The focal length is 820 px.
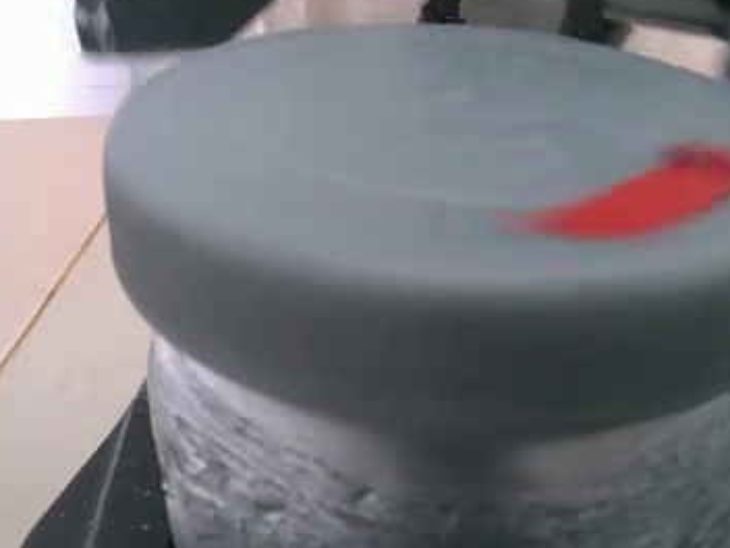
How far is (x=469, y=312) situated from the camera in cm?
5.2

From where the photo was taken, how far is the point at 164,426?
0.195ft

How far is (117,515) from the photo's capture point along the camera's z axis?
64mm

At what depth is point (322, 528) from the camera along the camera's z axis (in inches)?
2.11

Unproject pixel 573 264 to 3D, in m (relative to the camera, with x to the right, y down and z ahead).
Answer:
(0.013, -0.001, 0.054)

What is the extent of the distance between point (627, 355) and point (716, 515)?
1.6cm

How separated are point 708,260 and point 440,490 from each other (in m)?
0.023

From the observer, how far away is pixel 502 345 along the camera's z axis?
0.052 meters

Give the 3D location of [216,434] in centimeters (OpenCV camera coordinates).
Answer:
(-1.0, 1.1, 5.5)

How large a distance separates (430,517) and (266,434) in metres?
0.012

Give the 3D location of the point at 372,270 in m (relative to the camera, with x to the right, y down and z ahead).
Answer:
(0.000, 0.000, 0.052)

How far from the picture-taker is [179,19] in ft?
0.320

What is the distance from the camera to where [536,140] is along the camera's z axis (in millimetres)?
62

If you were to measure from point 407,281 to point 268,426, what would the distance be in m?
0.013

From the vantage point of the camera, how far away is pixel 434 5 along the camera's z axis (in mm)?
143

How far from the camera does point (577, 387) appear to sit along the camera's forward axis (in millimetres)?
53

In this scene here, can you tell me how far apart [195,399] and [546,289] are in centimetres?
2.5

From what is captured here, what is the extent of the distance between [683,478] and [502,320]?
0.71 inches
